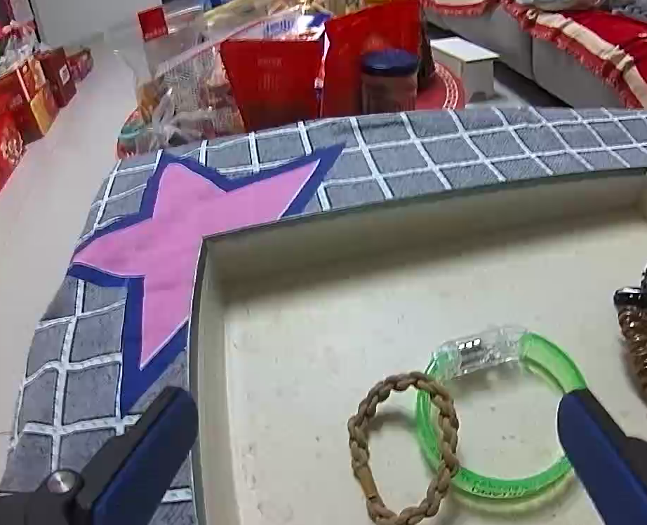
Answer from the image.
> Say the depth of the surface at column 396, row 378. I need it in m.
0.167 m.
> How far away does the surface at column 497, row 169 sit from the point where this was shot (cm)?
30.2 cm.
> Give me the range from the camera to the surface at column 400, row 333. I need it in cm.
20.4 cm.
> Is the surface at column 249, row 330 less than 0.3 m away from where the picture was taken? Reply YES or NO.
YES.
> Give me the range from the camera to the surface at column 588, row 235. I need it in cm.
23.3 cm.
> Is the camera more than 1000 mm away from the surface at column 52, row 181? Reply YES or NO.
YES.
